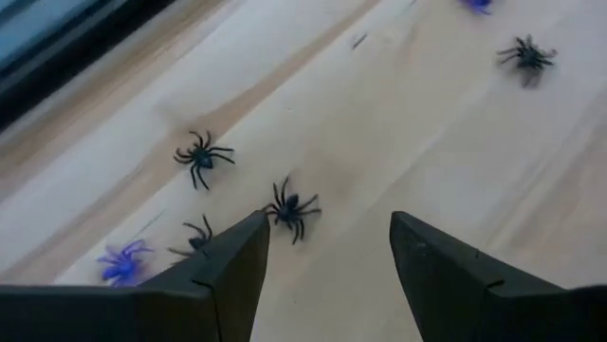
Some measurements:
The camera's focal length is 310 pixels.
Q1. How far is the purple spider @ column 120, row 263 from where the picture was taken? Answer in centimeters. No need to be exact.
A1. Maybe 16cm.

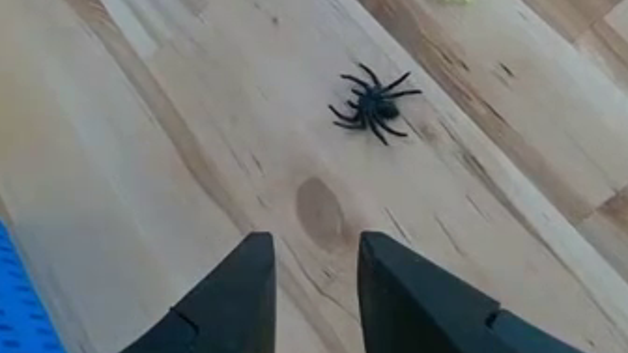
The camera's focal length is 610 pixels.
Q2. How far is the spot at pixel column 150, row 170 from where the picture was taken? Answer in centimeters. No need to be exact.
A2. Maybe 26cm.

